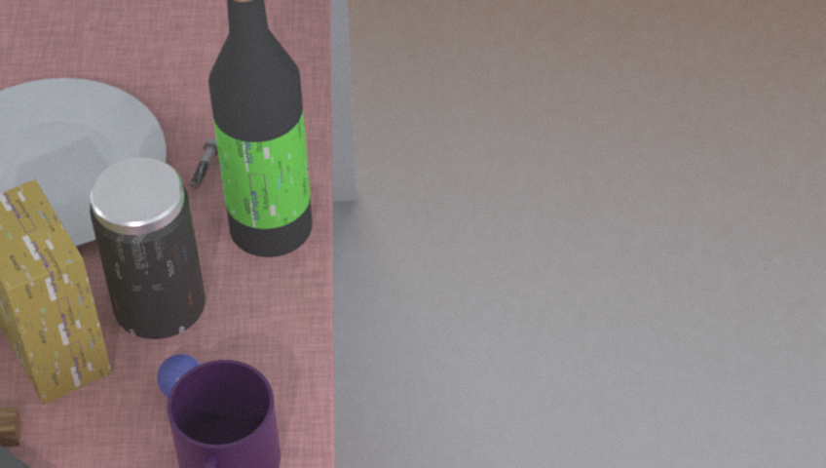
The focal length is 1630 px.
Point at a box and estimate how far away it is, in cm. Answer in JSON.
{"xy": [47, 297], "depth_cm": 127.4}
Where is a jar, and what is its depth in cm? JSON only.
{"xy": [147, 248], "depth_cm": 130.8}
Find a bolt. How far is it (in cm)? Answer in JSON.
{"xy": [204, 163], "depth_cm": 152.3}
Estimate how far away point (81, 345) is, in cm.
133.6
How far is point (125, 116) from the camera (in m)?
1.563
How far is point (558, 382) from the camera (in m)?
2.286
